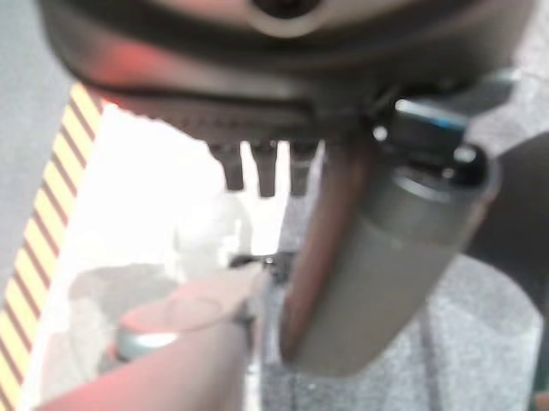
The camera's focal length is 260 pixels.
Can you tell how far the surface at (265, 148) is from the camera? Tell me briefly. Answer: Depth: 0.120 meters.
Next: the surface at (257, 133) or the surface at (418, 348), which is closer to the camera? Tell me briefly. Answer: The surface at (257, 133).
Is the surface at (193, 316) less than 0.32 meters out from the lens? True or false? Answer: True
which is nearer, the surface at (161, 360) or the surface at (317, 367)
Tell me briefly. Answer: The surface at (317, 367) sits closer.
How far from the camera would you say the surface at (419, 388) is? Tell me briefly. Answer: Roughly 0.493 meters from the viewpoint.
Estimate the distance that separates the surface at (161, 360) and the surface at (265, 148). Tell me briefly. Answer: It comes to 0.108 meters.
